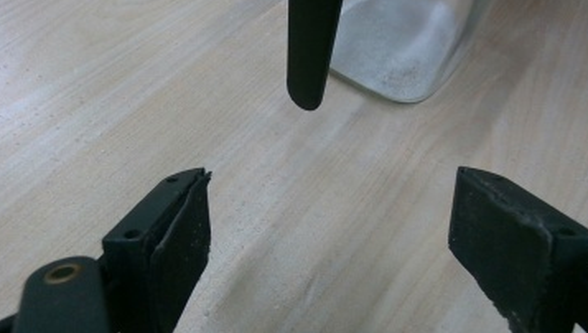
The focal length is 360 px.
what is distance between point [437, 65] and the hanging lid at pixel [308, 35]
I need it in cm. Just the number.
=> 9.1
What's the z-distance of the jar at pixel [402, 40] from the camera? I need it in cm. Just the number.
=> 18.4
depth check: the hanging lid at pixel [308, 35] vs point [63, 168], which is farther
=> point [63, 168]
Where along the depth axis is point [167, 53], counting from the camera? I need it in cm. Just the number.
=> 18.2
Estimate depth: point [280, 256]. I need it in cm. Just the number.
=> 13.0
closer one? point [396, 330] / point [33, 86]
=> point [396, 330]
